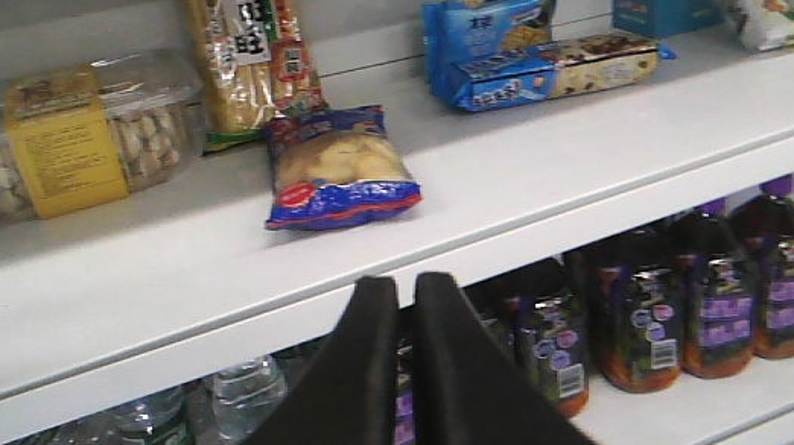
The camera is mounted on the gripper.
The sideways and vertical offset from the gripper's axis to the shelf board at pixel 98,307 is 20 centimetres to the left and 21 centimetres down.
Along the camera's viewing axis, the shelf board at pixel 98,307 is 51 centimetres out.
